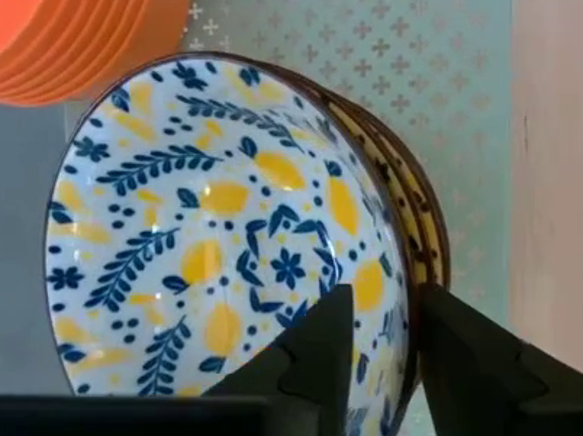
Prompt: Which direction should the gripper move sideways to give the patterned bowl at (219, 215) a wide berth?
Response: right

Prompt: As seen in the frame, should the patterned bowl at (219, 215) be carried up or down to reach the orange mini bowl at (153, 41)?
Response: up

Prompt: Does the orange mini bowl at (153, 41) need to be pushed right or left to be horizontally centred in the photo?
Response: right

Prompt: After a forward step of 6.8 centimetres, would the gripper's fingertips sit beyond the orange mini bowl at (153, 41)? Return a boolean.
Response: false

